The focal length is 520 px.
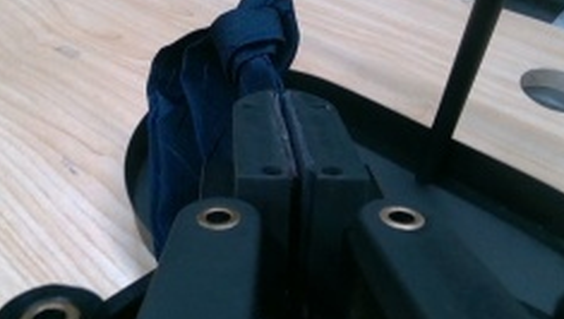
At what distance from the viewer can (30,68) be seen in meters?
0.381

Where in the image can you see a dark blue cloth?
(219,85)

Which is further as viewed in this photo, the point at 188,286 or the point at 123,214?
the point at 123,214

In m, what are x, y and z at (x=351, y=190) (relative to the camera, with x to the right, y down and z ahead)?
(0.010, 0.005, 0.082)

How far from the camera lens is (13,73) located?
0.378 m

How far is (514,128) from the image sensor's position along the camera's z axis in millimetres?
358

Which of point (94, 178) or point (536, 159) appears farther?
point (536, 159)

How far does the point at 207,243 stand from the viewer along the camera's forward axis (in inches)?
2.69

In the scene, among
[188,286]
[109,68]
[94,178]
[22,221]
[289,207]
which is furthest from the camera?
[109,68]

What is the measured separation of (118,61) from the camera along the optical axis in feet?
1.282

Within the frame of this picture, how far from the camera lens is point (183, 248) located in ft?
0.220

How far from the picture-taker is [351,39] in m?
0.420

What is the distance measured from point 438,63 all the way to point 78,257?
28.9 cm

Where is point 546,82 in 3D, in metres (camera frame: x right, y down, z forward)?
(0.199, -0.059, 0.409)

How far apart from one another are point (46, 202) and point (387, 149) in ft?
0.687

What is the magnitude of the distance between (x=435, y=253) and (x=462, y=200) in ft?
0.844

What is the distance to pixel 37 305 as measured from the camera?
0.193ft

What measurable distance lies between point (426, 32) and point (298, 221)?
0.381 meters
